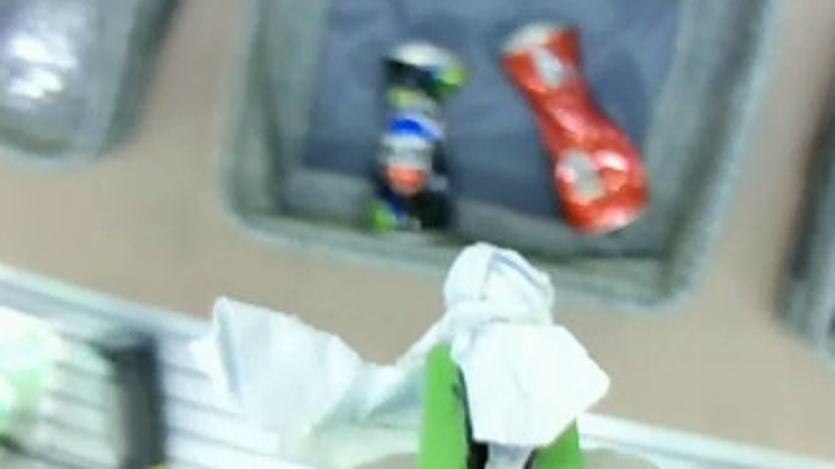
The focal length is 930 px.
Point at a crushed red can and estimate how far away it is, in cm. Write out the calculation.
Location: (600, 176)
Edges: (535, 24), (618, 226)
Span in pixels = sqrt((618 - 535)^2 + (226 - 24)^2) = 218 px
Actual span: about 12.7 cm
Distance from the camera = focal length * actual span / span in pixels = 930 * 12.7 / 218 = 54.2 cm
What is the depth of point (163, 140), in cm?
58.7
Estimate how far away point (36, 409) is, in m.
0.77
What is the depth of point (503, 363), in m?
0.13
